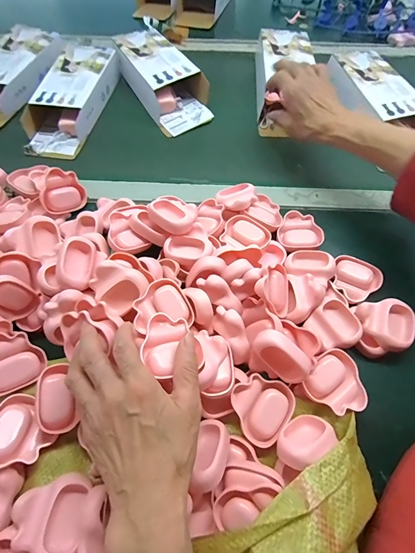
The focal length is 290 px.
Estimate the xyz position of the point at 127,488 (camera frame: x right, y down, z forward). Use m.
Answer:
(-0.057, 0.149, 0.207)

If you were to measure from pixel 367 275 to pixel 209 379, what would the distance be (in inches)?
9.98

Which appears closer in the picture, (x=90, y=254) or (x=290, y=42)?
(x=90, y=254)

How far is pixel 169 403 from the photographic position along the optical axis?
233 millimetres

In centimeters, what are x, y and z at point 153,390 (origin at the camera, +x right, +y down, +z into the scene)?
(-4.3, 9.1, 23.3)

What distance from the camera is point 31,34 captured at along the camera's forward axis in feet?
1.949

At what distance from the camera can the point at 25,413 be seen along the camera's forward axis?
0.968 feet

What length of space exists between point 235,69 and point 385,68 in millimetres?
295

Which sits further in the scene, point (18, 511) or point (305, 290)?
point (305, 290)

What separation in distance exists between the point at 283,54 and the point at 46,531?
747 millimetres

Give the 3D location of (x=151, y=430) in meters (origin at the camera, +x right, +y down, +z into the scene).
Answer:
(-0.042, 0.116, 0.221)

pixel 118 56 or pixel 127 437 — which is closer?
pixel 127 437

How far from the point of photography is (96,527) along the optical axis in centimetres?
24.2

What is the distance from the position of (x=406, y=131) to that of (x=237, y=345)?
0.332 m

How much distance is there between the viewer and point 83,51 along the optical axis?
55.7 centimetres

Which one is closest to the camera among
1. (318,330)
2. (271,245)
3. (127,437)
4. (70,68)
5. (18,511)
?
(127,437)

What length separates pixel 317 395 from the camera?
0.306m

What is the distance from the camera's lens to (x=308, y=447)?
26.3 centimetres

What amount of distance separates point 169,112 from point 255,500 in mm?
589

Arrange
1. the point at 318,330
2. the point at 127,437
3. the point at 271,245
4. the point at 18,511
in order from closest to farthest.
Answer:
the point at 127,437 → the point at 18,511 → the point at 318,330 → the point at 271,245

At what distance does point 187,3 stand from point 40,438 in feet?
3.078

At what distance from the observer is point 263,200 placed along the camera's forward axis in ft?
1.460

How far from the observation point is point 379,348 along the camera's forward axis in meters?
0.339
